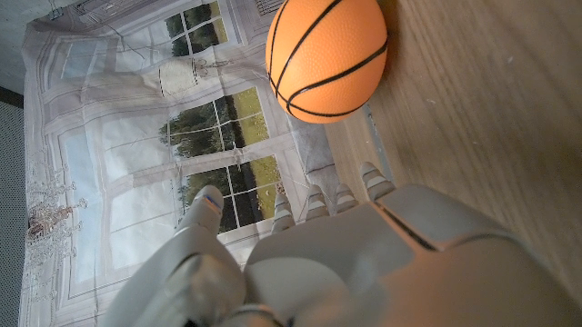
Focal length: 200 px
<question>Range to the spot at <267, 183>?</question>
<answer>It's 508 millimeters away.</answer>
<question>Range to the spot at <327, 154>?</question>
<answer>It's 527 millimeters away.</answer>
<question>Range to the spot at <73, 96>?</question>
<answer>It's 571 millimeters away.</answer>
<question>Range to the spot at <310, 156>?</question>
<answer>It's 527 millimeters away.</answer>
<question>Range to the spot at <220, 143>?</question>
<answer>It's 538 millimeters away.</answer>
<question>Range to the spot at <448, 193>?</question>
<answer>It's 157 millimeters away.</answer>
